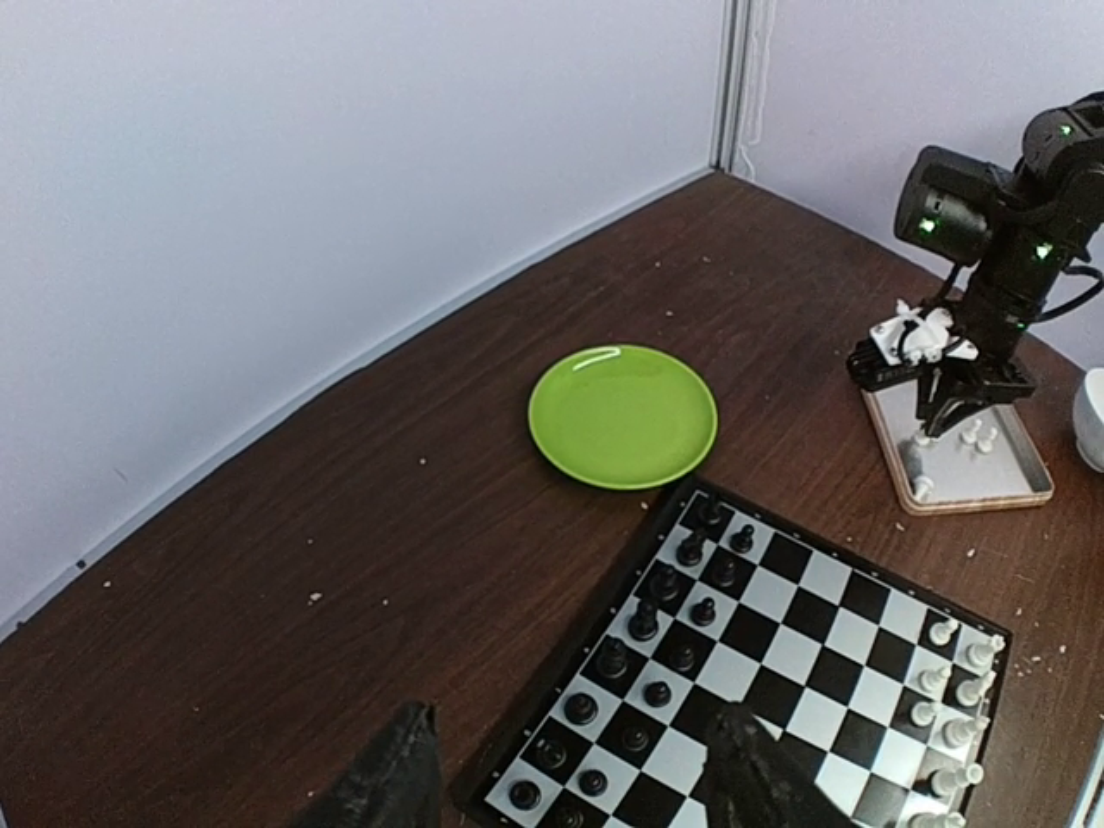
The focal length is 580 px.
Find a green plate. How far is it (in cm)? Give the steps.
Pixel: (623, 418)
Edge pixels: (530, 417), (716, 417)
Size in the image = 716 - 530 = 186 px
Actual size ≈ 14.9 cm
Depth = focal length * actual size / size in the image = 580 * 14.9 / 186 = 46.5 cm
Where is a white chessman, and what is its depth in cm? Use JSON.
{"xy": [959, 732], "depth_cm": 27.8}
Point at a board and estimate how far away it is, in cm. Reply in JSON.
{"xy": [815, 639], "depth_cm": 33.6}
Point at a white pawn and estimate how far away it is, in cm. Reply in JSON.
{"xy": [949, 780], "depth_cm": 25.8}
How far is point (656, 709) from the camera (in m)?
0.315
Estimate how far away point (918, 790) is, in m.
0.264
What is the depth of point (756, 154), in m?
0.782
